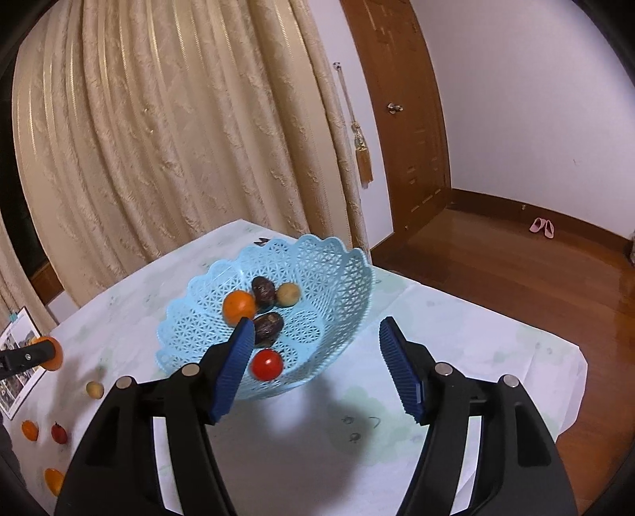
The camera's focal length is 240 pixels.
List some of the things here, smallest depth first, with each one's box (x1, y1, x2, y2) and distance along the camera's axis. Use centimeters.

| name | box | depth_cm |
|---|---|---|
| red tomato | [250, 349, 283, 381] | 17.9 |
| dark brown fruit | [254, 312, 284, 347] | 21.1 |
| dark brown fruit | [252, 276, 276, 308] | 25.2 |
| gold curtain tassel | [333, 62, 373, 188] | 114.6 |
| brown wooden door | [341, 0, 450, 234] | 150.1 |

